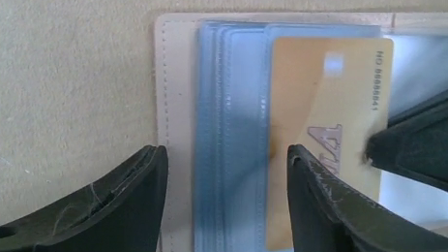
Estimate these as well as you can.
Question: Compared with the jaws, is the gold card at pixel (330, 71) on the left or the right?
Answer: right

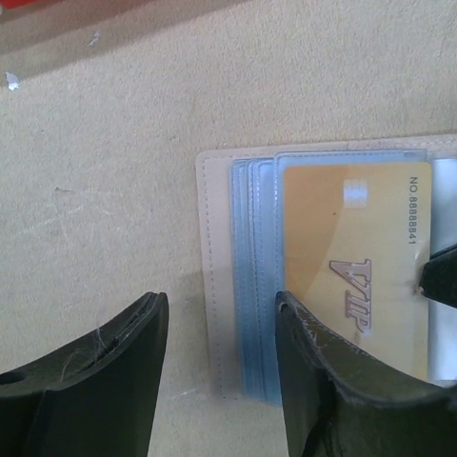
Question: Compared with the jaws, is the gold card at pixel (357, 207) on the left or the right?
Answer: right

